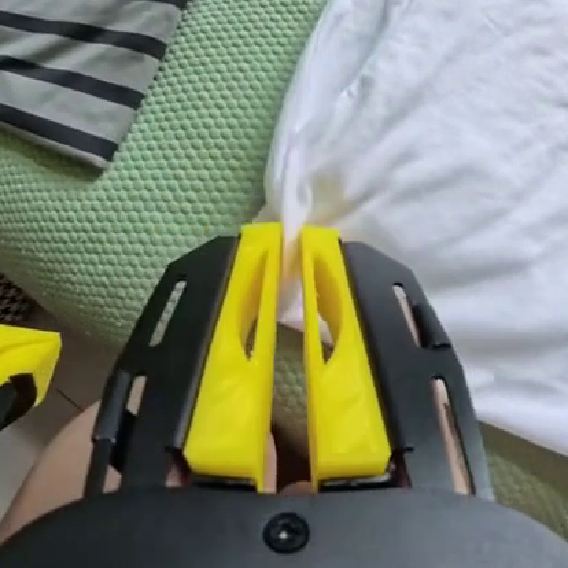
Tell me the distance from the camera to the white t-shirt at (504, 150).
17cm, roughly.
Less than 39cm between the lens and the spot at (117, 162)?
yes
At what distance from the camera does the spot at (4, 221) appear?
About 21cm.
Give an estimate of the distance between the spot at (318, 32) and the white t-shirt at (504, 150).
The distance is about 12cm.
